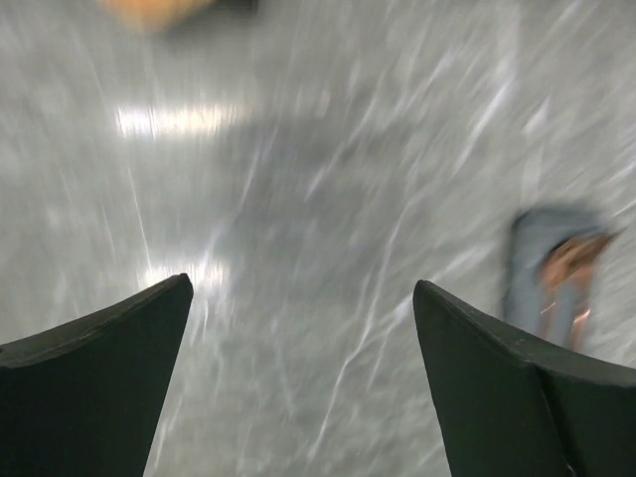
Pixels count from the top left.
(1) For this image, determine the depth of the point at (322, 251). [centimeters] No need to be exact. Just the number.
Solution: 31
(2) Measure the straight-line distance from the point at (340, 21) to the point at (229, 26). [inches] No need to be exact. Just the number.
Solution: 3
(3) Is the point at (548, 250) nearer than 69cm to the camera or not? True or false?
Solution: True
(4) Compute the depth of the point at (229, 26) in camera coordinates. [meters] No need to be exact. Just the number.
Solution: 0.26
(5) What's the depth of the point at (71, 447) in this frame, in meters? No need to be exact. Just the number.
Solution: 0.08
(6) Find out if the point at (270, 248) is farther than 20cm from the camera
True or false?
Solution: True
